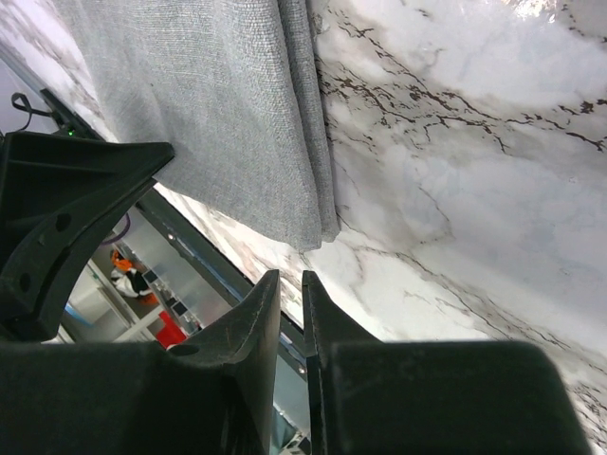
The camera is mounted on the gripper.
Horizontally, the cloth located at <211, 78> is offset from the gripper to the left.
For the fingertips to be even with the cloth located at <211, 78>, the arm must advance 0.081 meters.
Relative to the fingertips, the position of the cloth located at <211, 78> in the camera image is higher.
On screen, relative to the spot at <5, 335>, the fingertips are higher.
